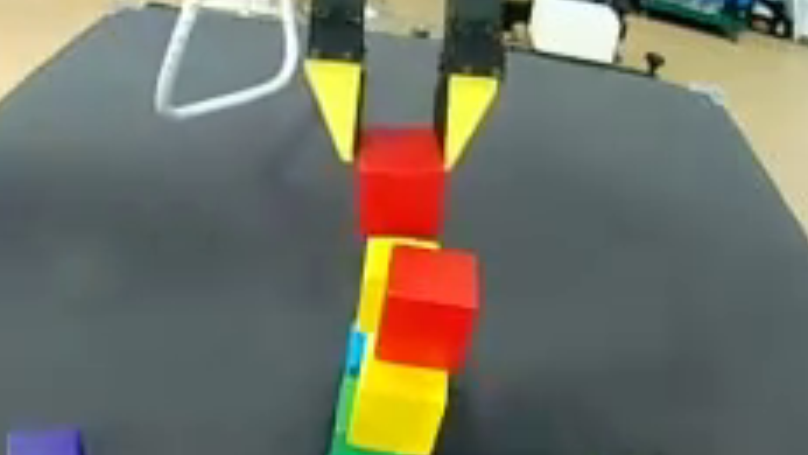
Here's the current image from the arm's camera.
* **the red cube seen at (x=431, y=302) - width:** 3.1 cm.
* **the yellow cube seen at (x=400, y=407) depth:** 24.4 cm.
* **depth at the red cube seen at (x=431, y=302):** 23.5 cm.
